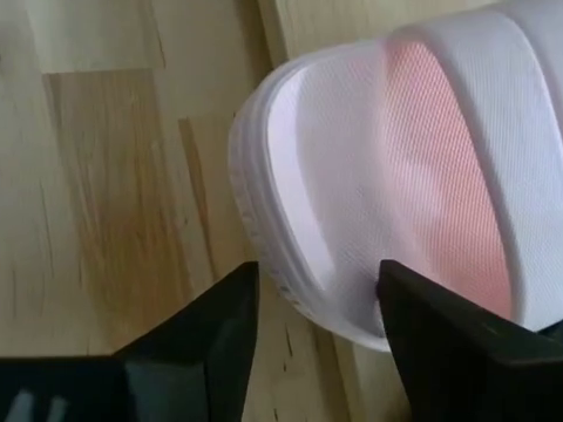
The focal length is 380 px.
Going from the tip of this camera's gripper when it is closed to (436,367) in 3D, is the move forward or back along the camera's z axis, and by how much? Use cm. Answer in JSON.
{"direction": "back", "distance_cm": 3.6}

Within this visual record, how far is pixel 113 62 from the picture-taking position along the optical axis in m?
0.146

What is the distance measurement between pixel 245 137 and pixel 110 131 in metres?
0.070

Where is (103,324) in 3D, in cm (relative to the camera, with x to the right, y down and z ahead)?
(-6.4, 4.1, 13.8)

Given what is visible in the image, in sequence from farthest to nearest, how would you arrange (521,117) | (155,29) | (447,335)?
(155,29)
(521,117)
(447,335)

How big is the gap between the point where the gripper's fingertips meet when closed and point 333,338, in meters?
0.078

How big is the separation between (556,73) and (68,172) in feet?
0.533

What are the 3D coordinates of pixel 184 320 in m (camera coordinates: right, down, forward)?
(-0.018, 0.020, 0.069)

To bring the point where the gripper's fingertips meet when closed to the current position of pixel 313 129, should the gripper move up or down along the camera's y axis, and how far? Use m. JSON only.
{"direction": "up", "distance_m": 0.042}

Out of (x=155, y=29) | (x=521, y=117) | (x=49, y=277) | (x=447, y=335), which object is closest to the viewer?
(x=447, y=335)

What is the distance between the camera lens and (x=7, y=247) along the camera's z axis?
128 mm

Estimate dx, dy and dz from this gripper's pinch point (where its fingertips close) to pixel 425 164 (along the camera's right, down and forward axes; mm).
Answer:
(31, -33, 5)

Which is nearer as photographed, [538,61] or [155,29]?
[538,61]

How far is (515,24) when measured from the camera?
0.110m

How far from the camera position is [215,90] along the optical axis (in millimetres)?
161

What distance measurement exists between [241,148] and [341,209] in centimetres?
3.4

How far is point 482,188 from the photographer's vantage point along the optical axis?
0.356ft

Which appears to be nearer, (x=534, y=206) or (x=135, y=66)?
(x=534, y=206)

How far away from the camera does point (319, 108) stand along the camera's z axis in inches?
4.35

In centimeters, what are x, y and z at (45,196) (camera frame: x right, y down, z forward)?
(-8.3, -0.5, 13.4)

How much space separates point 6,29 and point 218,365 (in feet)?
0.464

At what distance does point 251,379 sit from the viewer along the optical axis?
15.8cm

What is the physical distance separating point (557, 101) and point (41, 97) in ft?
0.555

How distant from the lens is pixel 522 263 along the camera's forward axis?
0.358 feet

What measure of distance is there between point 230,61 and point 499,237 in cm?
12.5

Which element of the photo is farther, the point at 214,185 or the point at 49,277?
the point at 214,185

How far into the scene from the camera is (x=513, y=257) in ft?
0.358
